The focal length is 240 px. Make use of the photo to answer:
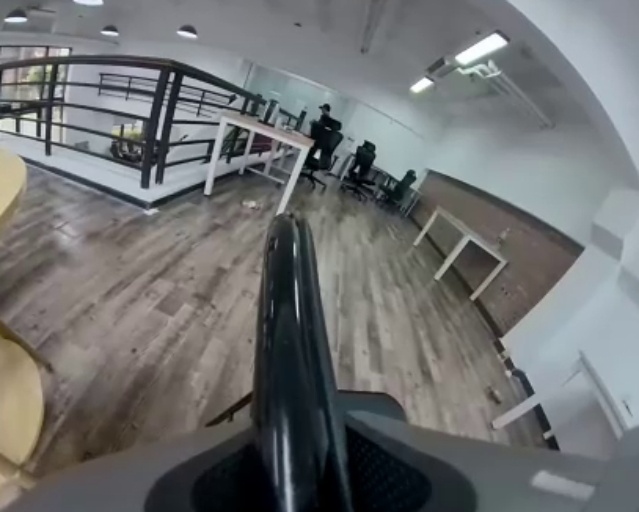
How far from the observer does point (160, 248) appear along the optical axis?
1.213 m

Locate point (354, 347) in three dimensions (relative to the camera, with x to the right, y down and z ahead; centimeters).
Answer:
(19.7, 50.5, 124.0)

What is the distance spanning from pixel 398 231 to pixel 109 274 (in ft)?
13.730

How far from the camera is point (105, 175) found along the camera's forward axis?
1472 millimetres

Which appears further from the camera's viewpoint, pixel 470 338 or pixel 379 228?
pixel 379 228

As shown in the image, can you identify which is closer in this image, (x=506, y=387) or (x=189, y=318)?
(x=189, y=318)

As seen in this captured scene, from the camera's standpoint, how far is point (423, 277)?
2.829m

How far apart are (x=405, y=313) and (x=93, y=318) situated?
2.010 meters

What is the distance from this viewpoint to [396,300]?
1958 mm

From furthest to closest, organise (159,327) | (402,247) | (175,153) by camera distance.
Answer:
1. (402,247)
2. (175,153)
3. (159,327)

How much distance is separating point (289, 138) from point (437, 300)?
2.149 metres

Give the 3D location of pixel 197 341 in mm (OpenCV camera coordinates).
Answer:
(-502, 338, 850)

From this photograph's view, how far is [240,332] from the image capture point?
39.17 inches

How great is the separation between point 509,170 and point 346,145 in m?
3.953

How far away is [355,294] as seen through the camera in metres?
1.744

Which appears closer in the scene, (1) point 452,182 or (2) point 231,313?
(2) point 231,313

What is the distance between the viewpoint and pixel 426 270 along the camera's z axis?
3121mm

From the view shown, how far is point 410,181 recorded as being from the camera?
18.162ft

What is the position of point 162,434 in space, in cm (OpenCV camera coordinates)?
(-48.6, 53.2, 50.8)

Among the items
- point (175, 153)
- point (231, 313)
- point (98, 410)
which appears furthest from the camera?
point (175, 153)

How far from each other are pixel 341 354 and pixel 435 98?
675.0 centimetres

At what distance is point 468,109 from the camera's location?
5101 mm

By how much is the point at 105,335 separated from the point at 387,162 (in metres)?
6.620
